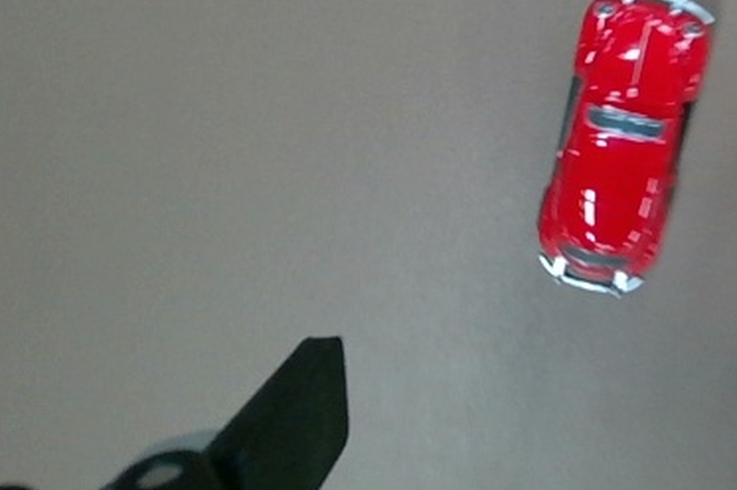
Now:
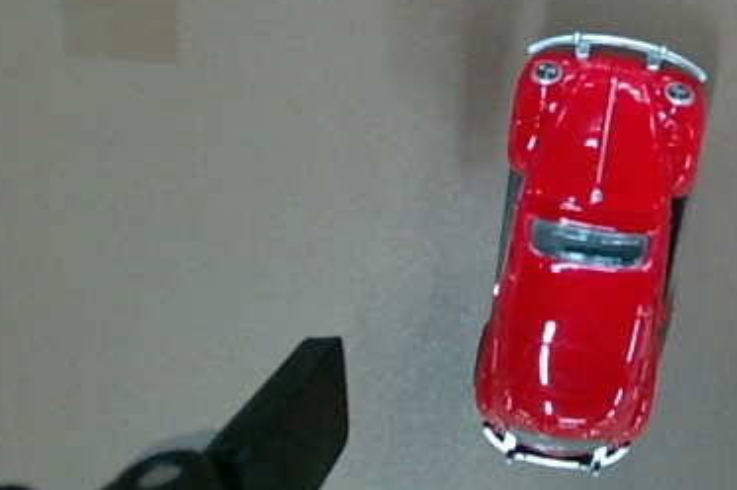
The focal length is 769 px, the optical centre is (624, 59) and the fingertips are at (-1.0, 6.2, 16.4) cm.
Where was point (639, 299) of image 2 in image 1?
[655, 164]
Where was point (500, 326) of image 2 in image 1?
[561, 181]
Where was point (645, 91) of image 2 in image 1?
[670, 27]
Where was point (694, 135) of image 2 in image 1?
[702, 60]
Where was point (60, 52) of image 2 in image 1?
out of view
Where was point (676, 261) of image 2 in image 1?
[683, 152]
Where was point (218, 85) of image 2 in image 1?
[374, 7]
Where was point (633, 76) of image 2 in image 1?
[663, 16]
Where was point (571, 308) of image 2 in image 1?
[609, 167]
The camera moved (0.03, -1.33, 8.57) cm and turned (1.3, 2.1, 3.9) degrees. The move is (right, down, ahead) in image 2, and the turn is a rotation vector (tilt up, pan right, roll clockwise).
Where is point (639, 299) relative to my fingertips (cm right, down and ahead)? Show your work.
In image 1: (655, 164)
Lens distortion: small
Corrected for the turn = (655, 164) rotated by (-1.3, -2.1, -3.9) degrees = (635, 180)
Shift in y = 180 - 299 = -119 px
Pixels from centre = 180 - 59 = 121 px
Depth = (focal length * move down - pixels from centre * move ahead) / shift = (769 * (-1.33) - 121 * 8.57) / (-119) = (-1022.77 - 1036.97) / (-119) = -2059.74 / (-119) = 17.3 cm
Right of the camera = (x - centre x) * depth / focal length = (639 - 624) * 17.3 / 769 = 0.3 cm
Down from the camera = (y - centre y) * depth / focal length = (299 - 59) * 17.3 / 769 = 5.4 cm
Offset = (right, down, depth) - fingertips = (0.3, 5.4, 17.3) - (-1.0, 6.2, 16.4) = (1.3, -0.8, 0.9) cm
Between the fingers? maybe
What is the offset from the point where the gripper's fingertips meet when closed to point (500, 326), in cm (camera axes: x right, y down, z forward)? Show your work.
In image 1: (561, 181)
Lens distortion: small
Corrected for the turn = (561, 181) rotated by (-1.3, -2.1, -3.9) degrees = (541, 204)
Shift in y = 204 - 326 = -122 px
Pixels from centre = 204 - 59 = 145 px
Depth = (focal length * move down - pixels from centre * move ahead) / shift = (769 * (-1.33) - 145 * 8.57) / (-122) = (-1022.77 - 1242.65) / (-122) = -2265.42 / (-122) = 18.6 cm
Right of the camera = (x - centre x) * depth / focal length = (500 - 624) * 18.6 / 769 = -3.0 cm
Down from the camera = (y - centre y) * depth / focal length = (326 - 59) * 18.6 / 769 = 6.5 cm
Offset = (right, down, depth) - fingertips = (-3.0, 6.5, 18.6) - (-1.0, 6.2, 16.4) = (-2.0, 0.3, 2.2) cm
Between the fingers? no
